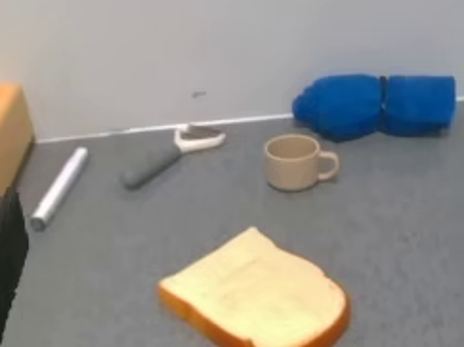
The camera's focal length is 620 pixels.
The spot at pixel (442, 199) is 0.0 inches above the table.
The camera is 13.5 inches above the table.
